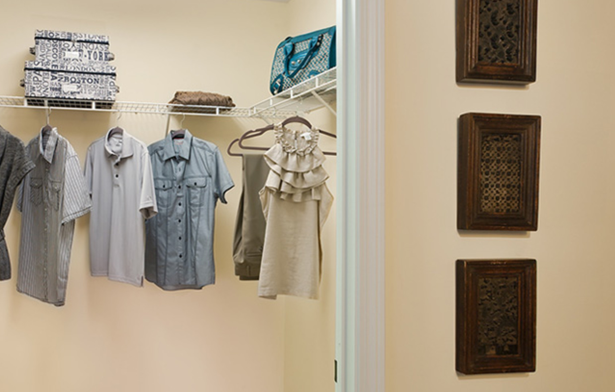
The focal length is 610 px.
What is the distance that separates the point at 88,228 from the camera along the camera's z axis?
11.4 feet

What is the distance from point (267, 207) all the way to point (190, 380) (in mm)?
1550

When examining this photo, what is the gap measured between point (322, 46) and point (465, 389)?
5.55ft

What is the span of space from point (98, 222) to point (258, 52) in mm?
1421

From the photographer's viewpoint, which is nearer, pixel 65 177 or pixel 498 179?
pixel 498 179

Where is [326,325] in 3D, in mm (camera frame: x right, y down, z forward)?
(100, 679, 3216)

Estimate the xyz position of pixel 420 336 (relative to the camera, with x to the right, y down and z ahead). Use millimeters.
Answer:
(264, 329, 1450)

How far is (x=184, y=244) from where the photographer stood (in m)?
3.30

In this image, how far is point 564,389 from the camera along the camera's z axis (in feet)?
5.09

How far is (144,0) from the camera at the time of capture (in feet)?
11.7

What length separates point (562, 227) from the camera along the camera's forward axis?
1.55 meters

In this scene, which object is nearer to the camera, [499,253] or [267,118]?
[499,253]

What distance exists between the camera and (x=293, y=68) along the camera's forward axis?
9.59 feet

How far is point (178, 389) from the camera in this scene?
3.67 m

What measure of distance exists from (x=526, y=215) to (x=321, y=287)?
6.18ft

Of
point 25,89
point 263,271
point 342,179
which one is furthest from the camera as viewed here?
point 25,89

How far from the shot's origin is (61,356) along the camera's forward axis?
3426mm

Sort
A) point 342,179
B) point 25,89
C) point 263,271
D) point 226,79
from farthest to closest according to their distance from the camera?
point 226,79
point 25,89
point 263,271
point 342,179

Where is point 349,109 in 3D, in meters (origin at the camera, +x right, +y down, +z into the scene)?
(0.10, -0.20, 1.41)

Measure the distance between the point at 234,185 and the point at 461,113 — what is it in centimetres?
212

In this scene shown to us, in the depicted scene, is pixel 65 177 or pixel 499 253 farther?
pixel 65 177

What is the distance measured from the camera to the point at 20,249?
3.19 metres

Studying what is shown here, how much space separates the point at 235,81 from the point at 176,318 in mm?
1480
